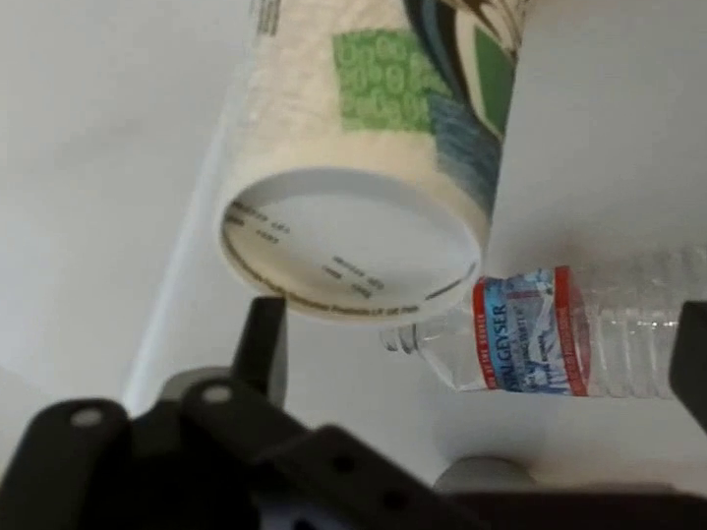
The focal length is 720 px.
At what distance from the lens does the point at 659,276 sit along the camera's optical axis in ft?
1.037

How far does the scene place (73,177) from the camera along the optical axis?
33.1cm

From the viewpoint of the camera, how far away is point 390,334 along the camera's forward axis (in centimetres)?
36.0

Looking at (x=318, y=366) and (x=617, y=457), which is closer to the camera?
(x=318, y=366)

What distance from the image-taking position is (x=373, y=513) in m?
0.083

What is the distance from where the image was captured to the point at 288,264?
175 mm

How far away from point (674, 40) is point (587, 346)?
0.429ft

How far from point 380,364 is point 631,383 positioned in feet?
0.558

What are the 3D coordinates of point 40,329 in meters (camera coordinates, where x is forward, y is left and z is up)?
(0.471, 0.205, -0.042)

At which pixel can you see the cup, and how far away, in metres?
[378, 87], 0.144 metres

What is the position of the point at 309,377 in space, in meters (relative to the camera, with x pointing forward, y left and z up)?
(0.474, 0.029, -0.073)

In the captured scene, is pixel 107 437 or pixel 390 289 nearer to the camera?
pixel 107 437

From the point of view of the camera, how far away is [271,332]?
138 millimetres

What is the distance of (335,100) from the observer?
0.143 metres

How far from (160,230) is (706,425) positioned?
0.896 ft

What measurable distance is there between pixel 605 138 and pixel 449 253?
14.3 centimetres

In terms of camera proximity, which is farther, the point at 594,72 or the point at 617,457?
the point at 617,457

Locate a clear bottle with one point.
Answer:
[545,333]

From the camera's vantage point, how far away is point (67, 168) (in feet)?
1.071
